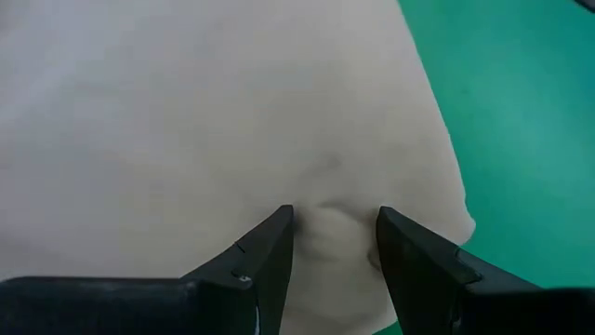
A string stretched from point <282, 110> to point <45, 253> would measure 11.6 centimeters.
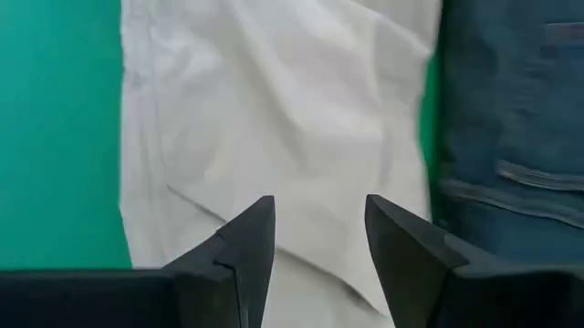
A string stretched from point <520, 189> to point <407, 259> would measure 24.5 centimeters.
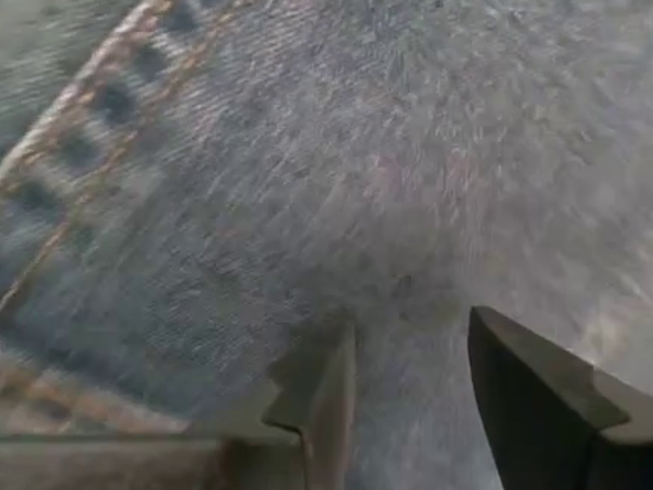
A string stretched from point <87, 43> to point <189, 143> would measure 2.3 centimeters.
